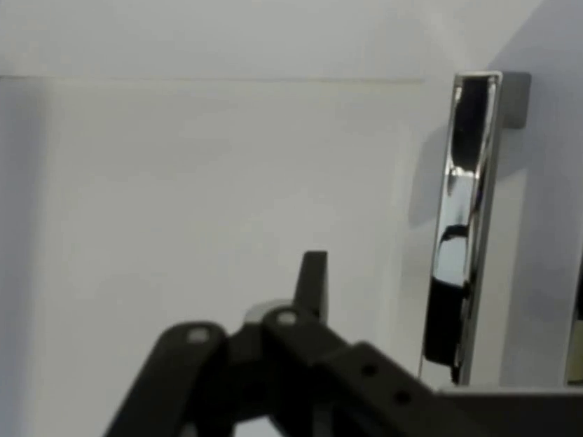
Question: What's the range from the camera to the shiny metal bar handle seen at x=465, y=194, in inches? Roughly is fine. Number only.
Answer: 5

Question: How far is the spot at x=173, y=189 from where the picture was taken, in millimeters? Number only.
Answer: 249

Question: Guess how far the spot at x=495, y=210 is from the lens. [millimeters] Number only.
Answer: 157

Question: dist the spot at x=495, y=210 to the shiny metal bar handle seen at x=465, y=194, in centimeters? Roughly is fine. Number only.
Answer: 3

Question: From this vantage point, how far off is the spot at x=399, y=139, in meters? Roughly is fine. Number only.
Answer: 0.18

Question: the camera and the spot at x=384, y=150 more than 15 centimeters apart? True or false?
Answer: true

